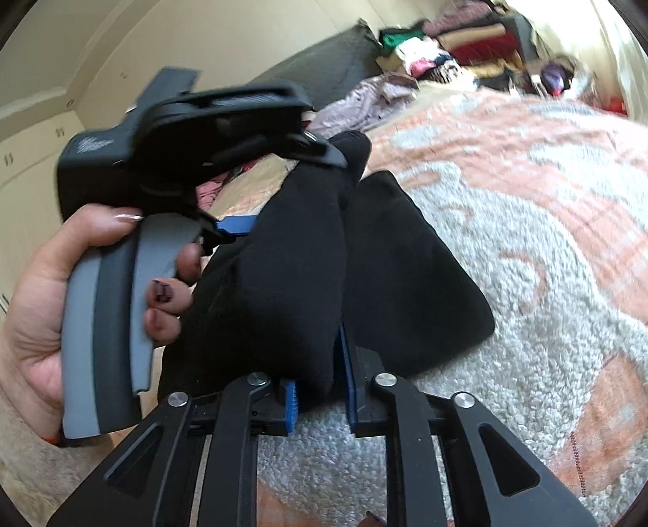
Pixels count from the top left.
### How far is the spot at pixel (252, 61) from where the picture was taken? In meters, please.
1.665 meters

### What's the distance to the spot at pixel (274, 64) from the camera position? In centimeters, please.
168.9 centimeters

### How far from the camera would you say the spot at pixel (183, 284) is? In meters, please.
0.109 meters

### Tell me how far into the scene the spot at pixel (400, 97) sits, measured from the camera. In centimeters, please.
65.8 centimeters

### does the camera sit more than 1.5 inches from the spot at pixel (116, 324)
yes

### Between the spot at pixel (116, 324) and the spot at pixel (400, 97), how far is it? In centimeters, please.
85.1 centimeters

